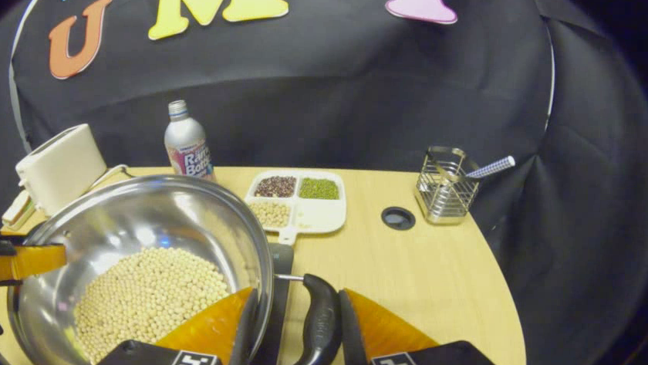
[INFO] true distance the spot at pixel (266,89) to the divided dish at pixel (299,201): 13.0 inches
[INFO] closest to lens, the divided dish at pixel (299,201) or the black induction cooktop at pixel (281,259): The black induction cooktop
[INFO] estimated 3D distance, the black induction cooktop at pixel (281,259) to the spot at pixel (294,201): 6.3 inches
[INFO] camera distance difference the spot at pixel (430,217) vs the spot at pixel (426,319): 5.4 inches
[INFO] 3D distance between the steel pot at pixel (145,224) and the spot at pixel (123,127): 23.7 inches
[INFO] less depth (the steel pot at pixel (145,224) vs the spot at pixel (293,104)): The steel pot at pixel (145,224)
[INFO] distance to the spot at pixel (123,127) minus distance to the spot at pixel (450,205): 8.9 inches
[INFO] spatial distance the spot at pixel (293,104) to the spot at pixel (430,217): 16.0 inches
